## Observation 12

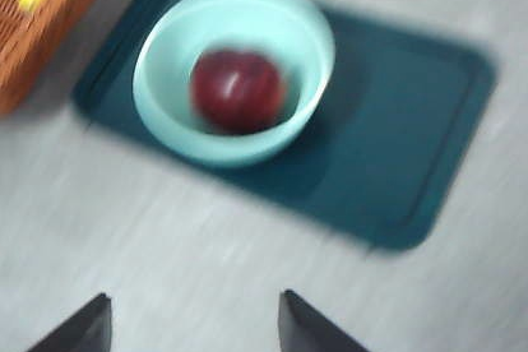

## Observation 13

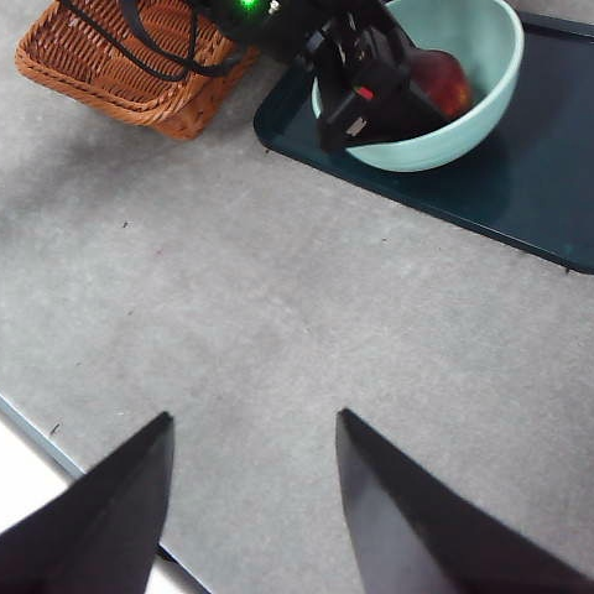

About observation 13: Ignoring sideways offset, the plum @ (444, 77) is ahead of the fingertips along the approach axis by 23.0 cm.
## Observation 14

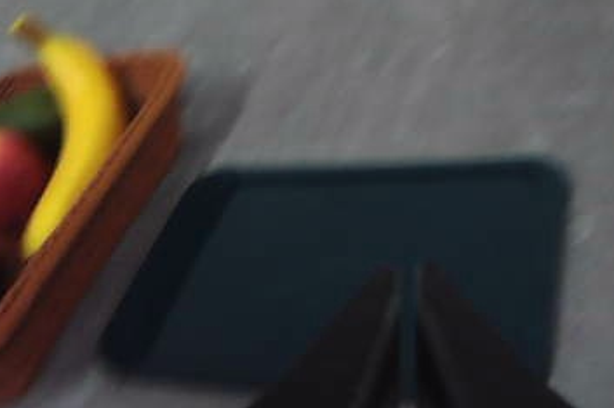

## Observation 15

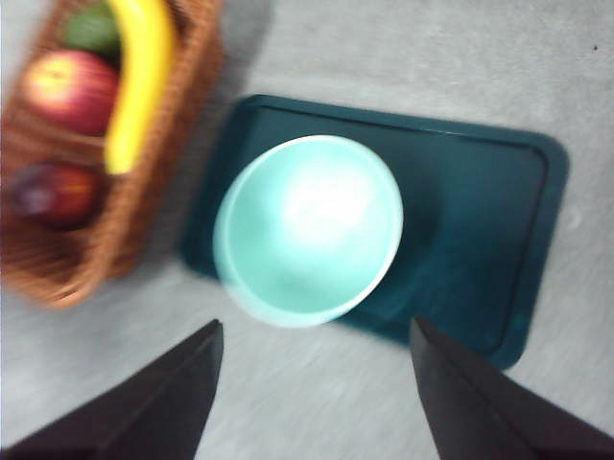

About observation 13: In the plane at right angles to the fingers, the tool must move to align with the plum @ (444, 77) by 10.6 cm to the right and 7.2 cm up.
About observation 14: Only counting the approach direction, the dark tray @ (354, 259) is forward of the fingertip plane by 29.4 cm.
